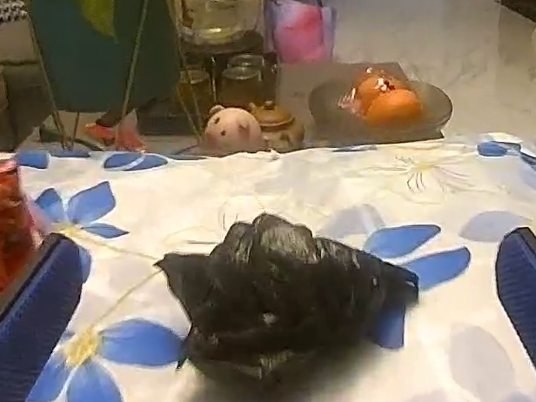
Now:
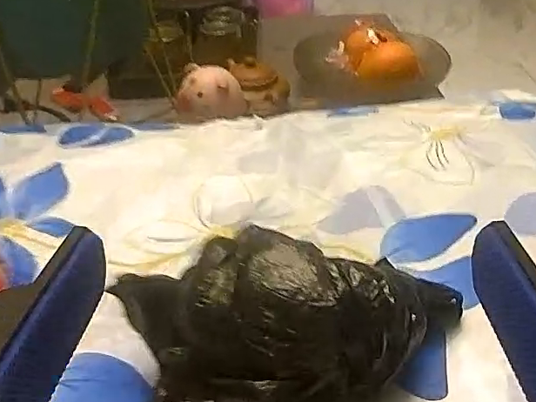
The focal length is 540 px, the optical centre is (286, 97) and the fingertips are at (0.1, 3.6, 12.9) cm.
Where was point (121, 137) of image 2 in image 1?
[156, 163]
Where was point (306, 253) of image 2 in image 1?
[301, 231]
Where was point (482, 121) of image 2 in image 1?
[461, 157]
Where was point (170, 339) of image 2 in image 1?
[204, 295]
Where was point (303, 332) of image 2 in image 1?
[295, 278]
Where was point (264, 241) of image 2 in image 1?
[272, 222]
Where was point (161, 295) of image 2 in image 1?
[196, 266]
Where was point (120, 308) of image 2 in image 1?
[163, 280]
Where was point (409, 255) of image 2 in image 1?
[384, 253]
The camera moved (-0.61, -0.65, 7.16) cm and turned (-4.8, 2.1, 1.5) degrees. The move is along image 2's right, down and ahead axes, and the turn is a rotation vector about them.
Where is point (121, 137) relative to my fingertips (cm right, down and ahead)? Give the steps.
Same point in image 1: (156, 163)
Lens distortion: too large to triangulate
Depth by eye ≈ 36.4 cm
Right of the camera ≈ -11.5 cm
Down from the camera ≈ 2.8 cm
From the fingertips = (right, down, depth) − fingertips = (-11.5, 2.8, 36.4) − (0.1, 3.6, 12.9) = (-11.6, -0.8, 23.5) cm
Would closing now pinch that exact spot? no
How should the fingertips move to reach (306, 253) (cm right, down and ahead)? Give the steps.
Same point in image 1: (301, 231)
Lens distortion: small
Corrected for the turn = (301, 231) rotated by (4.8, -2.1, -1.5) degrees = (284, 184)
Disparity in y = 184 − 253 = -69 px
Pixels from centre = 184 − 97 = 87 px
Depth = (focal length × move down − pixels from centre × move ahead) / disparity = (540 × (-0.65) − 87 × 7.16) / (-69) = (-351 − 622.92) / (-69) = -973.92 / (-69) = 14.1 cm
Right of the camera = (x − centre x) × depth / focal length = (306 − 286) × 14.1 / 540 = 0.5 cm
Down from the camera = (y − centre y) × depth / focal length = (253 − 97) × 14.1 / 540 = 4.1 cm
From the fingertips = (right, down, depth) − fingertips = (0.5, 4.1, 14.1) − (0.1, 3.6, 12.9) = (0.4, 0.5, 1.2) cm
Would closing now pinch that exact spot? maybe
